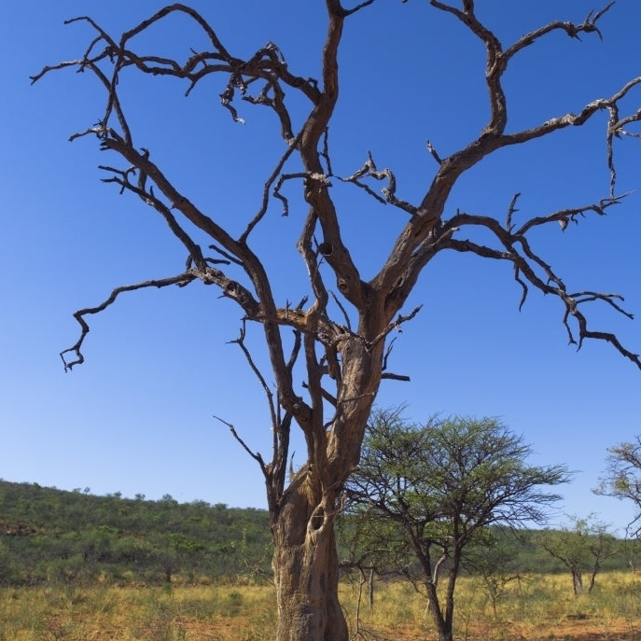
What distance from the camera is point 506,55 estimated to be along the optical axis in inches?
326

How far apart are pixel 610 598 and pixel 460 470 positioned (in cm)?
810

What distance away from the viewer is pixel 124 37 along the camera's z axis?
8.09 metres

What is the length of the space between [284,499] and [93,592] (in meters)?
11.6

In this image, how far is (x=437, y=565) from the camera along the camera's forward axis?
15665mm

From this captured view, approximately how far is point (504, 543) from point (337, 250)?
26.0 meters

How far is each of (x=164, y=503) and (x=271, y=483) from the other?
40712 mm

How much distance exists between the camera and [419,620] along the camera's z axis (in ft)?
58.2

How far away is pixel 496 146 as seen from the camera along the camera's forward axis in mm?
8727

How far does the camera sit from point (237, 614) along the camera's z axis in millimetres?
17707

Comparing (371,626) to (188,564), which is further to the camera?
(188,564)

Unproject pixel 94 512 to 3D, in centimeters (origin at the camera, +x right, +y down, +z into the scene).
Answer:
(-1073, 913, 3905)

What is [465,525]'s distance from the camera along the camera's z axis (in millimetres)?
15780

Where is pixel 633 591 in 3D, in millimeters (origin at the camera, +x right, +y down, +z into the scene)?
(9268, 8000, 23354)

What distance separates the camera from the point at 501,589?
2109cm

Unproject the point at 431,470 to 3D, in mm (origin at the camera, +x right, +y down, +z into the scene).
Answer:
(2166, 2904, 15400)

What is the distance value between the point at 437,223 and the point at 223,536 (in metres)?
29.6

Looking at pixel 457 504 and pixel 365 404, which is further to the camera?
pixel 457 504

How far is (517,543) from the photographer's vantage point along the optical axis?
137 feet

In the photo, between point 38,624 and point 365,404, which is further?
point 38,624

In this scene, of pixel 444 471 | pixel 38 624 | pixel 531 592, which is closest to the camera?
pixel 38 624

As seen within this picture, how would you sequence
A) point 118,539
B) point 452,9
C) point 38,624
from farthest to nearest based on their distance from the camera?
point 118,539, point 38,624, point 452,9

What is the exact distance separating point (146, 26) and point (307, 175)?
224 centimetres
